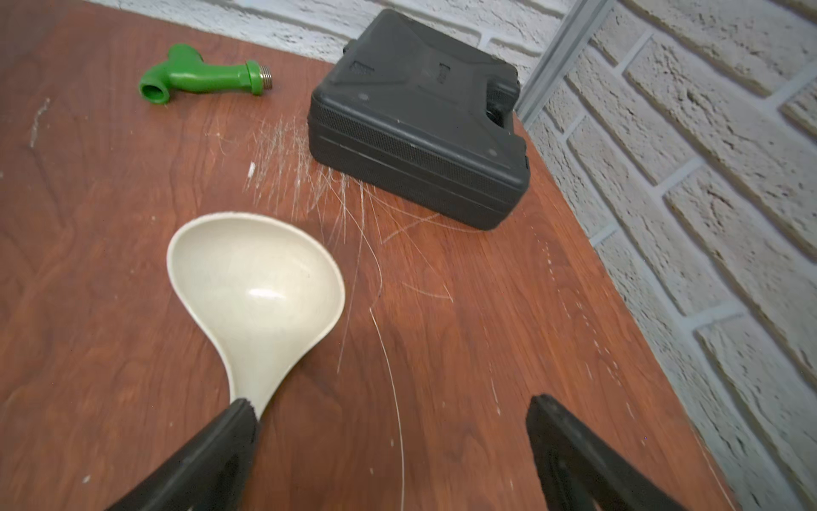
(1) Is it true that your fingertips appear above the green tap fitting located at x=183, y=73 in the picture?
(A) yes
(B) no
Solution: (B)
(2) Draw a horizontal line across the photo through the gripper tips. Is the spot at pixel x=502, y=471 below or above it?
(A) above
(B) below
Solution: (B)
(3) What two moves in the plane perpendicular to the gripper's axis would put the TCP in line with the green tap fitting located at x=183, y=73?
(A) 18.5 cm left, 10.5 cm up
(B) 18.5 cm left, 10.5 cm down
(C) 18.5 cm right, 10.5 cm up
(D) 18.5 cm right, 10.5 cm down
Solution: (A)
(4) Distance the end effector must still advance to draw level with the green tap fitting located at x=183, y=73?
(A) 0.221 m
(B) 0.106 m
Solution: (A)
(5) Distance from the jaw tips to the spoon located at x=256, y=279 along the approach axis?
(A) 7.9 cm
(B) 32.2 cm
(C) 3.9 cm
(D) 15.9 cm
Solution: (A)
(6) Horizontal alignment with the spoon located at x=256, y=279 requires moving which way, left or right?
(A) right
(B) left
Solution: (B)
